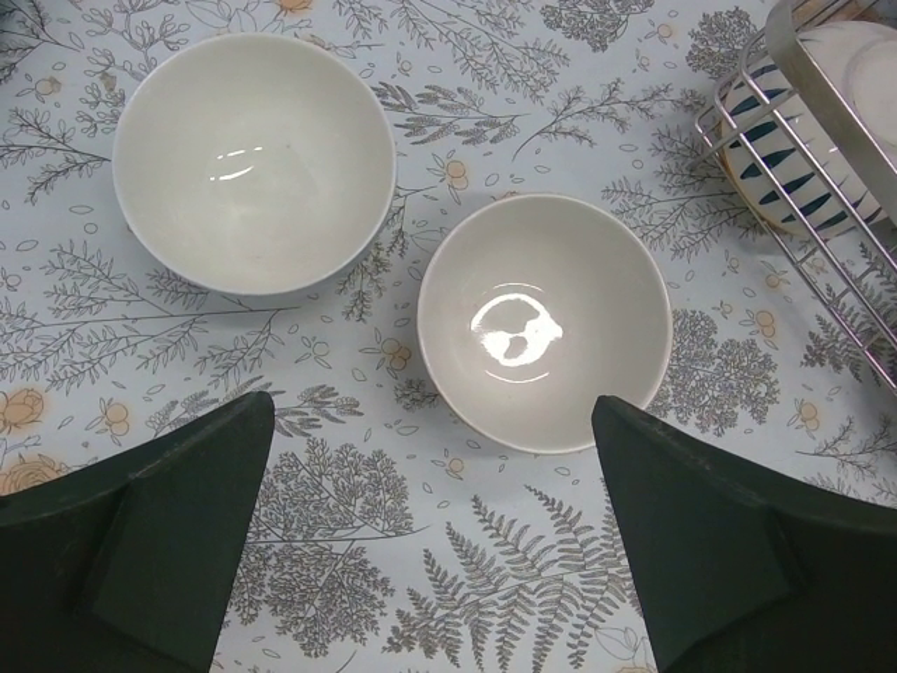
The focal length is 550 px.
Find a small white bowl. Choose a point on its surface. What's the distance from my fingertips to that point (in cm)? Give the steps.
Where the fingertips would meet: at (432, 408), depth ≈ 14.9 cm
Small white bowl: at (254, 157), depth ≈ 28.0 cm
Forward = object depth − fingertip depth = 28.0 − 14.9 = 13.1 cm
Right of the fingertips ≈ -9.2 cm
Down from the fingertips ≈ -11.2 cm
Distance = √(forward² + right² + down²) = √(13.1² + (-9.2)² + (-11.2)²) = 19.5 cm
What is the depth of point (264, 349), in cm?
28.7
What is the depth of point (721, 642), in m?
0.084
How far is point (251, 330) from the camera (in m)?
0.287
